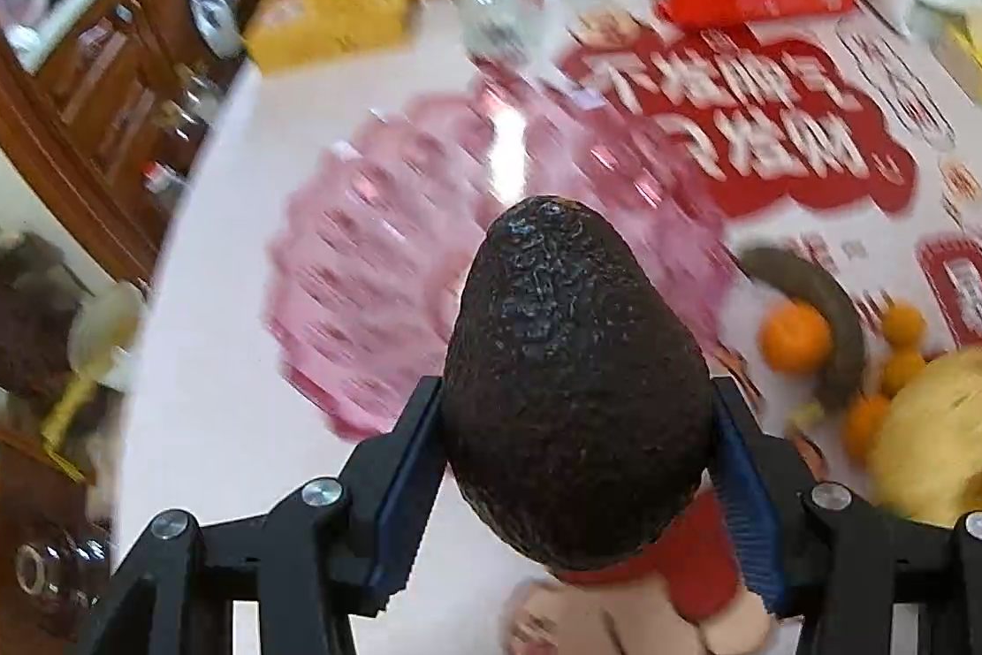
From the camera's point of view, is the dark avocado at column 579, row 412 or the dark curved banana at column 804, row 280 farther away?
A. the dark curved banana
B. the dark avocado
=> A
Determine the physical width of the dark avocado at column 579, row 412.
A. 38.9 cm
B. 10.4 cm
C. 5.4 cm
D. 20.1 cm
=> C
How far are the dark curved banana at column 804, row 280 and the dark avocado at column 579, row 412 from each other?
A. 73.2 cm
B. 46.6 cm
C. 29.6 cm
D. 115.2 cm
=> C
